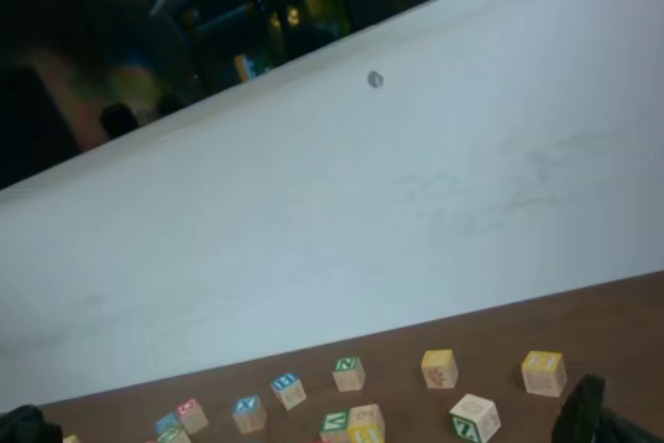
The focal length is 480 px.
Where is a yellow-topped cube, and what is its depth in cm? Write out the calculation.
Location: (543, 366)
Endpoints: (544, 351), (544, 394)
Size in pixels = 394 - 351 = 43 px
Real size: about 4.1 cm
Depth = focal length * real size / size in pixels = 480 * 4.1 / 43 = 45.8 cm
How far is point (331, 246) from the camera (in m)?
0.664
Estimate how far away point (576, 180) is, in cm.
56.2
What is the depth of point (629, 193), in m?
0.555
